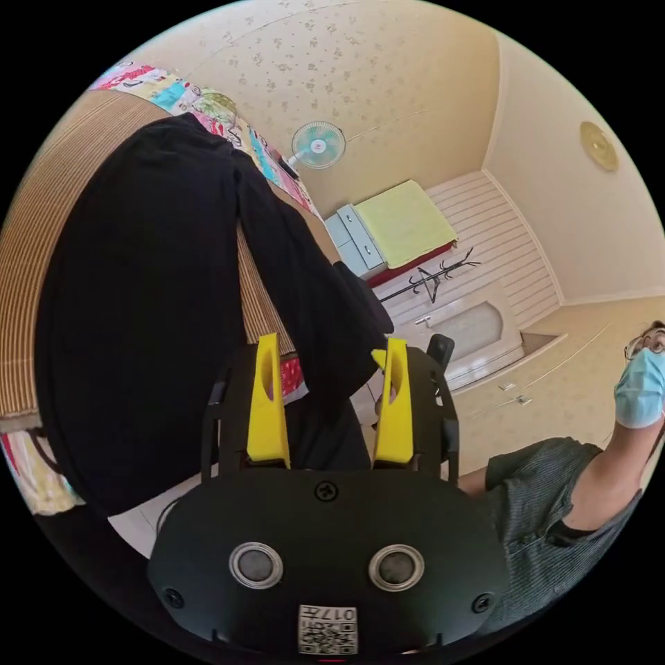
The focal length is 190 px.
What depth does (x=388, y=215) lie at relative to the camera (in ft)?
6.643

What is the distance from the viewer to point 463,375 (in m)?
2.190

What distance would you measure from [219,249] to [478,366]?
9.156ft

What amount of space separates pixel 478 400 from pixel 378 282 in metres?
1.795

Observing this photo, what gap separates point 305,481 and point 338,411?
476 mm

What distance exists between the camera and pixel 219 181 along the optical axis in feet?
1.081

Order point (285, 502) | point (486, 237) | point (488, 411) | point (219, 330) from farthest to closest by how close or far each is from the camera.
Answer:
point (486, 237) > point (488, 411) > point (219, 330) > point (285, 502)

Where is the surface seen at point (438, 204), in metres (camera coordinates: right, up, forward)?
(1.423, 1.851, 2.072)

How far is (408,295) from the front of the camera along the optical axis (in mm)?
2329

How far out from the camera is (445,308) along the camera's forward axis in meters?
2.173

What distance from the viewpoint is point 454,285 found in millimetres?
2113

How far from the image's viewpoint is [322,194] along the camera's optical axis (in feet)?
5.835

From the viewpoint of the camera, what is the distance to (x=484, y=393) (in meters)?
1.165

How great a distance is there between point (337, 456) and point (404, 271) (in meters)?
2.372

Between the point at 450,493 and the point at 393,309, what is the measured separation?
8.278 ft

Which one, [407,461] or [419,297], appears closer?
[407,461]

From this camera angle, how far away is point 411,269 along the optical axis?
2.263 m

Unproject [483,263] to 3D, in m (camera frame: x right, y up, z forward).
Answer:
(1.911, 0.975, 1.958)

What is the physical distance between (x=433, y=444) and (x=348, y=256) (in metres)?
2.279

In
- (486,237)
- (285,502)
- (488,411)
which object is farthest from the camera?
(486,237)

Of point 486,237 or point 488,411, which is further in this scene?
point 486,237

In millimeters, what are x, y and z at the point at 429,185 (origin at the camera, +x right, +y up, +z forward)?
(1319, 2149, 2015)
